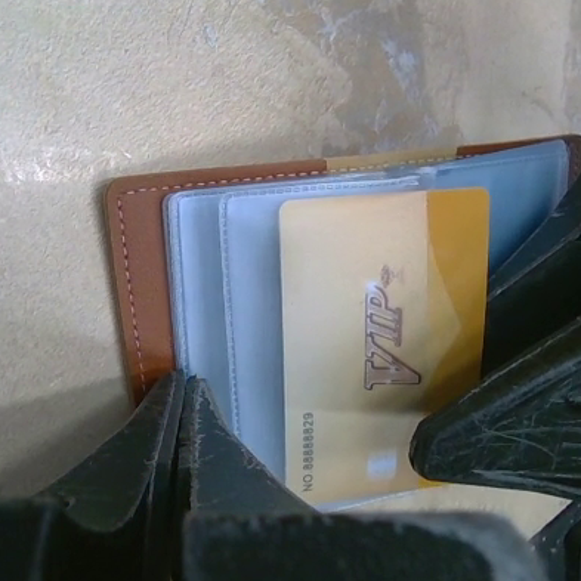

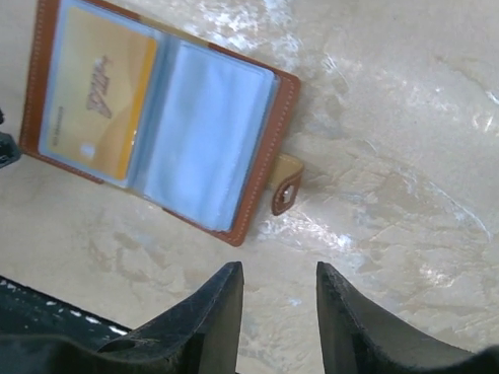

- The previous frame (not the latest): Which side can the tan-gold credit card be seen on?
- right
